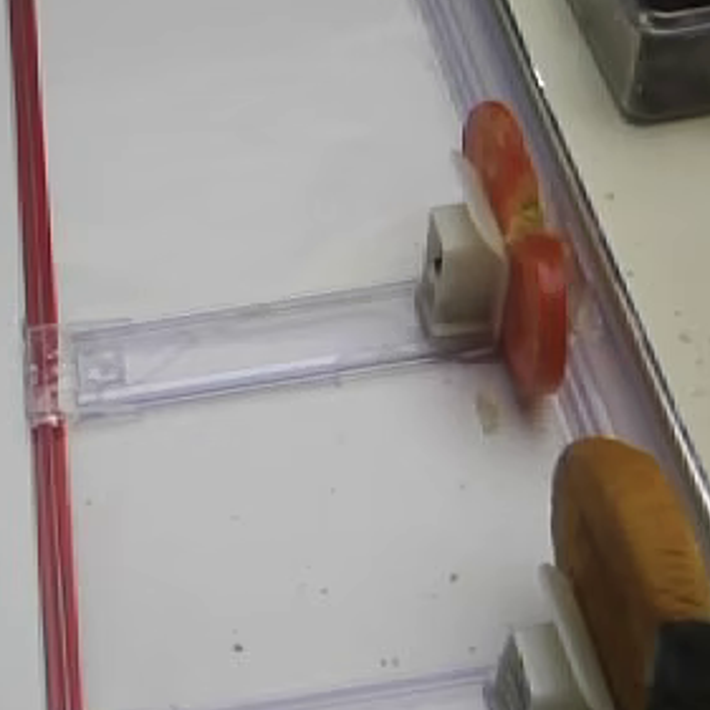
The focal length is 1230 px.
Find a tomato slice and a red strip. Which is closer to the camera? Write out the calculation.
Tomato slice: pixel (539, 258), depth ≈ 34.7 cm
Red strip: pixel (49, 440), depth ≈ 39.6 cm
Compare the depths: 34.7 < 39.6
Answer: tomato slice
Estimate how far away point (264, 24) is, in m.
0.50
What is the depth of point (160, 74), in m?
0.49
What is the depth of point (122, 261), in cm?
43.6
